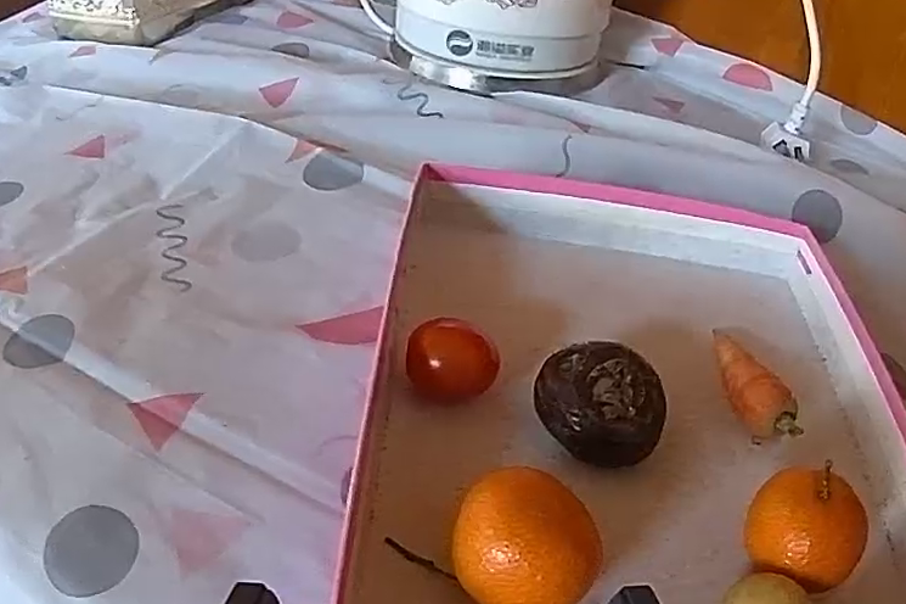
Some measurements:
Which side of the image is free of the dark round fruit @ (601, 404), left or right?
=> Left.
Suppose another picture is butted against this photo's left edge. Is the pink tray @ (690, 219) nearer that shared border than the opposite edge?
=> No.
